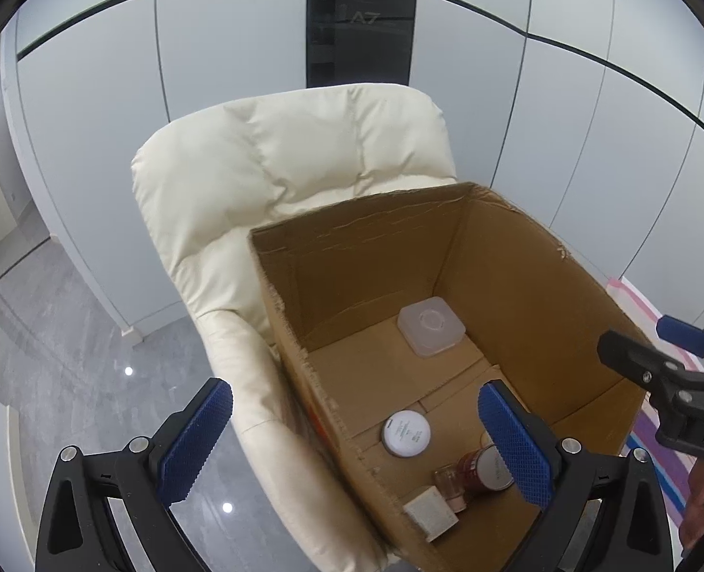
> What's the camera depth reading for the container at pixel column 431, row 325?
In this image, the depth of the container at pixel column 431, row 325 is roughly 15.8 in.
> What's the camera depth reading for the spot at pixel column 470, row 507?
In this image, the depth of the spot at pixel column 470, row 507 is roughly 9.6 in.
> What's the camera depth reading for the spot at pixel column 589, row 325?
In this image, the depth of the spot at pixel column 589, row 325 is roughly 9.2 in.
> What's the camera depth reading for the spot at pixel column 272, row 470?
In this image, the depth of the spot at pixel column 272, row 470 is roughly 7.6 in.
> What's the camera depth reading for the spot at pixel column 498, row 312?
In this image, the depth of the spot at pixel column 498, row 312 is roughly 14.0 in.
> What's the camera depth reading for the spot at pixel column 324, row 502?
In this image, the depth of the spot at pixel column 324, row 502 is roughly 7.5 in.
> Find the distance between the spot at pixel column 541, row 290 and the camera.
The depth of the spot at pixel column 541, row 290 is 11.2 in.
